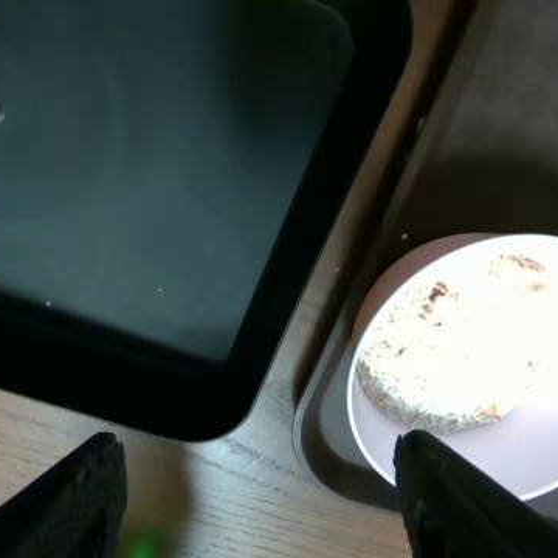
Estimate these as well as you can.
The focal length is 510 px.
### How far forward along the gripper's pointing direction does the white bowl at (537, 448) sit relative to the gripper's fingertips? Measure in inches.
4.0in forward.

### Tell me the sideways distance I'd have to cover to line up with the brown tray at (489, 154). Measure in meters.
0.099m right, more or less.

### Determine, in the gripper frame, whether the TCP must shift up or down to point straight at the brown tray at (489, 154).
Go up.

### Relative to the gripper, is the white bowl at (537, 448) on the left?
no

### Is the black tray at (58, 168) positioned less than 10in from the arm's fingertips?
yes

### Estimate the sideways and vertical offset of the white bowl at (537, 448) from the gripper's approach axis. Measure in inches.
Move the gripper 5.1in right and 3.8in down.

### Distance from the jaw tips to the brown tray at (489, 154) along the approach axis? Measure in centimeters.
About 14.4cm.

